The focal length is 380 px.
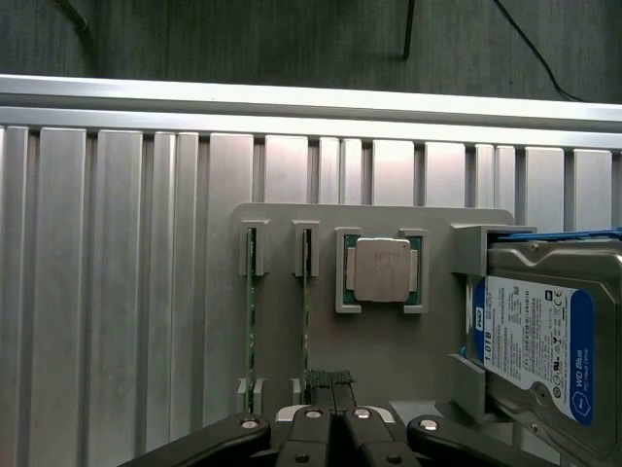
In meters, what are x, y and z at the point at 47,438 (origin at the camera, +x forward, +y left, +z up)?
(0.265, 0.184, -0.140)

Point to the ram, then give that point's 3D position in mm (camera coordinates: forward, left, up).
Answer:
(305, 321), at (254, 3, -55)

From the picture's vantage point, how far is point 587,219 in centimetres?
29.6

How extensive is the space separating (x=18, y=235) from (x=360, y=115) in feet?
0.855

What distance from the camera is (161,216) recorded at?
0.900ft

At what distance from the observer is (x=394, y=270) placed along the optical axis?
0.262m

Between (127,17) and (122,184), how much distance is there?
1.090 meters

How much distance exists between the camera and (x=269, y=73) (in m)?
1.127

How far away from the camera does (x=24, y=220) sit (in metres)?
0.268

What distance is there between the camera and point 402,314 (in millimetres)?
276

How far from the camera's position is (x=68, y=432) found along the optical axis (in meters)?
0.266

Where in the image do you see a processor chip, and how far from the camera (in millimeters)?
(382,270), 261 millimeters

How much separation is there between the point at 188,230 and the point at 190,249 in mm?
14

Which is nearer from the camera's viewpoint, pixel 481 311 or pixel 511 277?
pixel 511 277

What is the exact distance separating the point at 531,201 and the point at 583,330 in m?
0.152

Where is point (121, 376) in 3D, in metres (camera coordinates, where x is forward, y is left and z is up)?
(0.269, 0.134, -0.098)

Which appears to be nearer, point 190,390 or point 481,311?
point 481,311

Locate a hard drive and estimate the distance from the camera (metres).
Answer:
[538,341], 0.195 metres

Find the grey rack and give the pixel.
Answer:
(388, 361)

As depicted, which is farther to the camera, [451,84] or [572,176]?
[451,84]

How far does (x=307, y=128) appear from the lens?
0.283 metres
